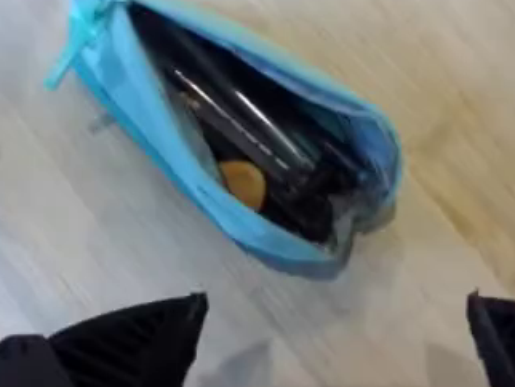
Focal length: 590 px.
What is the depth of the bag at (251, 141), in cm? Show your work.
Real span: about 19.4 cm
Edges: (70, 28), (376, 219)
Span in the image = sqrt((376 - 70)^2 + (219 - 28)^2) = 361 px
Depth = focal length * real span / span in the image = 590 * 19.4 / 361 = 31.7 cm
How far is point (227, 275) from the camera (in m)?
0.373
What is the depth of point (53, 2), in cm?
39.4
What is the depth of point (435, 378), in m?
0.373
